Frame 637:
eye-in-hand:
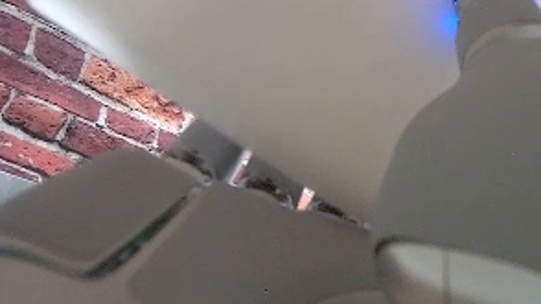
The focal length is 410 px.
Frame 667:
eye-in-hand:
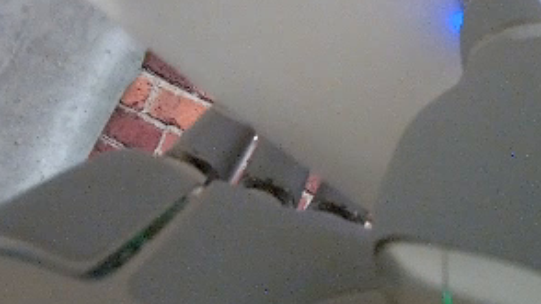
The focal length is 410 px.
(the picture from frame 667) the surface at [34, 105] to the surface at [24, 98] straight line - 0.025 m.
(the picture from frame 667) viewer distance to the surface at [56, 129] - 0.895 m.
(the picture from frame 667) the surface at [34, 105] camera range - 0.820 m.
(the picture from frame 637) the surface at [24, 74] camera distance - 0.815 m.
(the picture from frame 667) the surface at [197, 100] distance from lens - 0.838 m.
